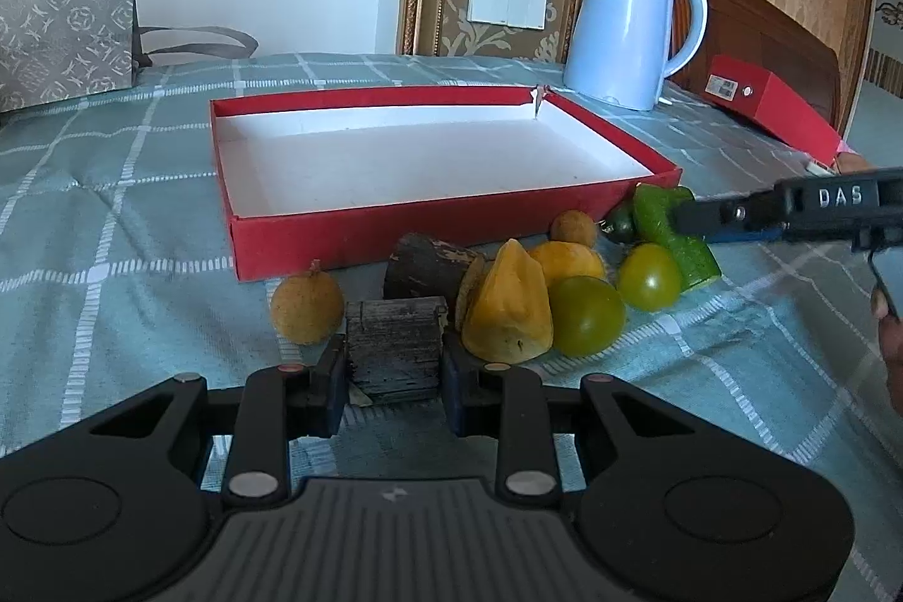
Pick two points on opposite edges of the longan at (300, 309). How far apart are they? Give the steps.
True size ≈ 3.1 cm
Endpoints: (271, 321), (342, 294)
Size in pixels = √((342 − 271)² + (321 − 294)²) = 76 px
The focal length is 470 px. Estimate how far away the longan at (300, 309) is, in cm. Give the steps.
Depth = focal length × true size / size in pixels = 470 × 3.1 / 76 = 19.2 cm
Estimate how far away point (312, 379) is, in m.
0.106
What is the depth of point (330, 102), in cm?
38.0
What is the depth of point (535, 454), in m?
0.067
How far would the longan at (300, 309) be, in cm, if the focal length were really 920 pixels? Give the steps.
Depth = focal length × true size / size in pixels = 920 × 3.1 / 76 = 37.5 cm
